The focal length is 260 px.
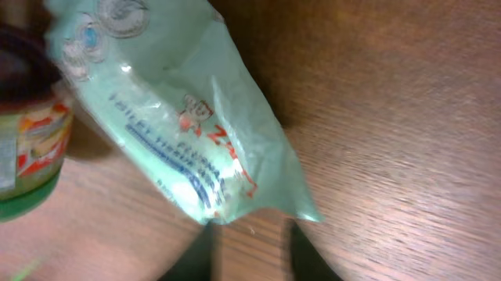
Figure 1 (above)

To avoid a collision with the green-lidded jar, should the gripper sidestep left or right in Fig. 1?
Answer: right
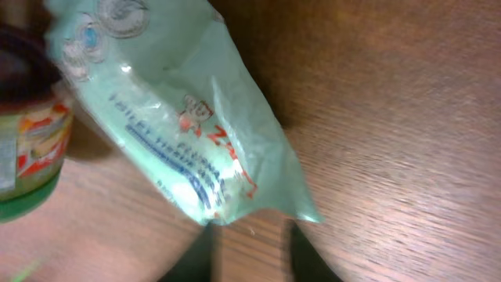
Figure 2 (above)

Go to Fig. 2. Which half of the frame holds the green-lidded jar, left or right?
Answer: left
